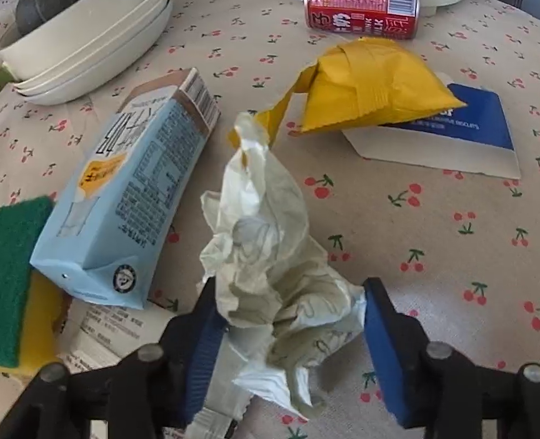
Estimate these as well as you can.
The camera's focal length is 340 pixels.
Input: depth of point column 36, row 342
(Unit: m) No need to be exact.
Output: 0.11
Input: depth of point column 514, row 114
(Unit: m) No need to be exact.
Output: 0.17
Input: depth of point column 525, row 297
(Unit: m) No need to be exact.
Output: 0.11
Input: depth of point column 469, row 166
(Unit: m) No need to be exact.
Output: 0.15
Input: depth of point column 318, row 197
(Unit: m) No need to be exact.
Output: 0.15
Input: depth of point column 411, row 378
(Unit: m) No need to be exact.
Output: 0.07
